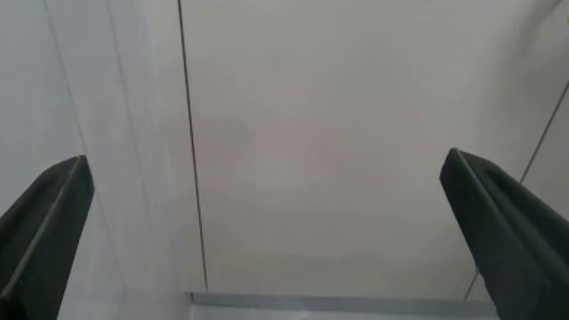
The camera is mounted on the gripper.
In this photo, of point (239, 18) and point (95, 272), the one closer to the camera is point (95, 272).
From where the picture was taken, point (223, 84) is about fifty centimetres away.
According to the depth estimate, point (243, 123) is fifty-four centimetres from the camera.
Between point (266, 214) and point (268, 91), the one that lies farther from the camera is point (266, 214).
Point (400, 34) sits forty-eight centimetres from the camera.
